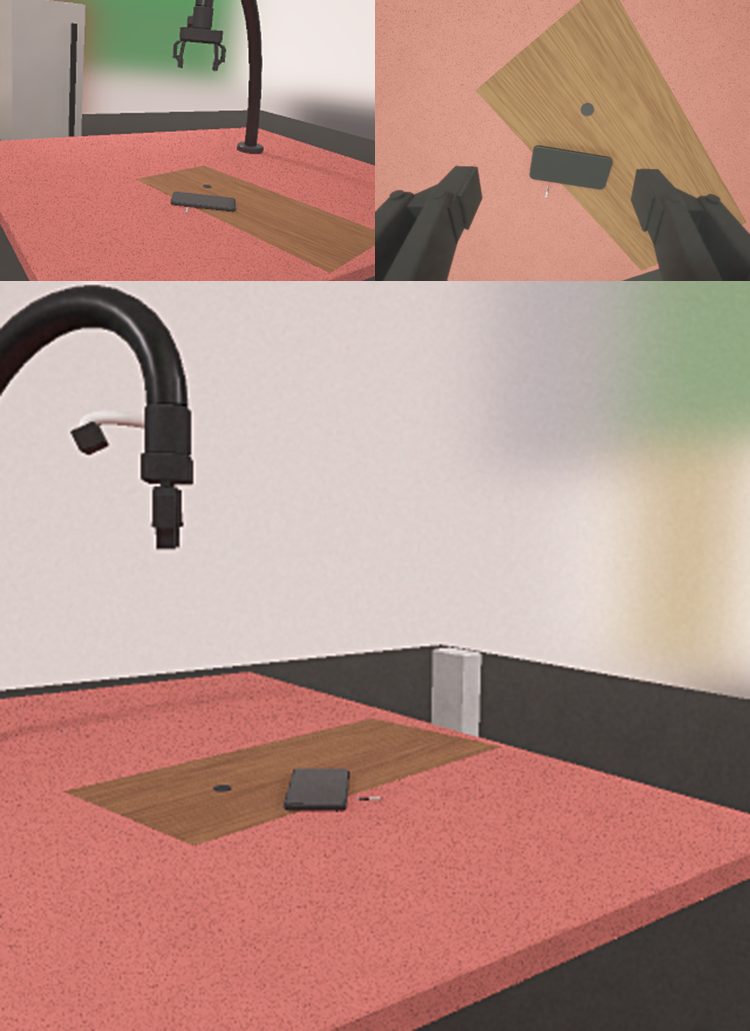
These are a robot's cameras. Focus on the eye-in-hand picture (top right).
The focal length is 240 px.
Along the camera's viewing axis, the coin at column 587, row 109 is 39 cm out.
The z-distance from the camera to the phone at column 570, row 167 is 43 cm.
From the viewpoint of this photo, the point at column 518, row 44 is 35 cm away.
